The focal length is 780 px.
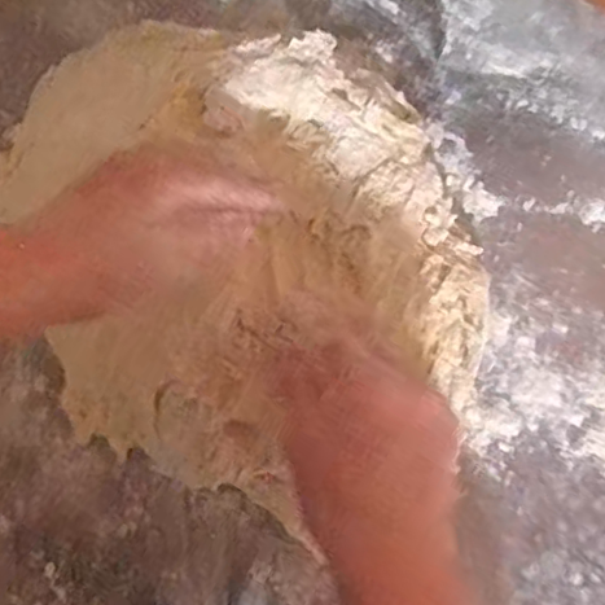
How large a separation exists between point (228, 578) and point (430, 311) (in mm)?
198

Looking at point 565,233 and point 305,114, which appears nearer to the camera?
point 305,114

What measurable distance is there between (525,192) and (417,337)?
14.2cm

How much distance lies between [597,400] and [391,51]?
0.857 feet

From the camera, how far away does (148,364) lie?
46.9 cm

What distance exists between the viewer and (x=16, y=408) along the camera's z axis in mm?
470

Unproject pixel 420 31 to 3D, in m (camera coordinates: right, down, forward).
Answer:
(0.080, -0.184, 0.523)

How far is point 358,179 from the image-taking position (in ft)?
1.486

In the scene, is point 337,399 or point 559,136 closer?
point 337,399

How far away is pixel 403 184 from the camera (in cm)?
45.8

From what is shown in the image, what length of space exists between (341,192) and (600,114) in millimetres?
199

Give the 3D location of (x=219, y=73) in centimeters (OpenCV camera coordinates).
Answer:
(-4.8, -13.5, 44.4)

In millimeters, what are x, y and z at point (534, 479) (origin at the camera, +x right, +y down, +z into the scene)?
(141, 107, 502)

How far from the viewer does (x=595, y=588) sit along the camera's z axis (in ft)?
1.623

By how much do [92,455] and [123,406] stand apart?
0.114 feet

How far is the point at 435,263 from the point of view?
455 millimetres

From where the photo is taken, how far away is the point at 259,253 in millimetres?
453

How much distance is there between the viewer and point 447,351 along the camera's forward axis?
457 mm

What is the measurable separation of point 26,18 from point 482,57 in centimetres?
30.7

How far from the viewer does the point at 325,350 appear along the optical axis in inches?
18.32

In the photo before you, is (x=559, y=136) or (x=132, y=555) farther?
(x=559, y=136)
